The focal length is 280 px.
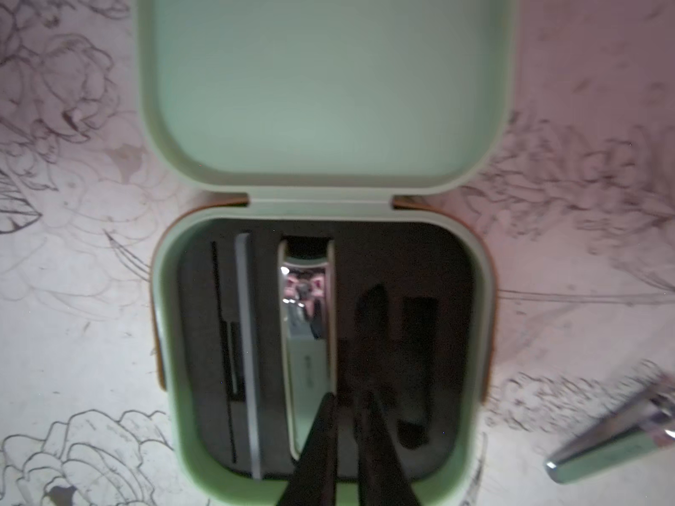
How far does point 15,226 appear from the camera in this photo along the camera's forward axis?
112 mm

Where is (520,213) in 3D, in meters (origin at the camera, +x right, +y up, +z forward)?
(0.066, 0.013, 0.099)

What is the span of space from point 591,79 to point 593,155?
23 millimetres

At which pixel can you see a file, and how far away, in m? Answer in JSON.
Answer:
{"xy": [249, 350], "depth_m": 0.099}

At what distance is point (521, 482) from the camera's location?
0.125 m

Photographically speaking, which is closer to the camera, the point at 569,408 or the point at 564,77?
the point at 564,77

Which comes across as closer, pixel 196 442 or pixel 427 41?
pixel 427 41

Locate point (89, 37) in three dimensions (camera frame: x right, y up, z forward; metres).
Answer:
(-0.082, 0.067, 0.095)

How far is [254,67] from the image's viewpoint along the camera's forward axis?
0.298ft

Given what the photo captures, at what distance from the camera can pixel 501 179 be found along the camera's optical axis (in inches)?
3.79

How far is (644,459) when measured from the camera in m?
0.118

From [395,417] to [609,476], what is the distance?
0.342ft

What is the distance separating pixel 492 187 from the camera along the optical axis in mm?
97

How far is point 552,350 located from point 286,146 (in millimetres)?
124

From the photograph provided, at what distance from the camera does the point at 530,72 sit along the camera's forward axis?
88 mm

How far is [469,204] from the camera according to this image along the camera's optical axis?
99 mm

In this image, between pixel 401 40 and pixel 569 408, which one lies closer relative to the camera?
pixel 401 40

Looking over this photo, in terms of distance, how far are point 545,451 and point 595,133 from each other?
4.75 inches

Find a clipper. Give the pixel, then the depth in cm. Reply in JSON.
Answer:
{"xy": [308, 350], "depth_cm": 9.7}
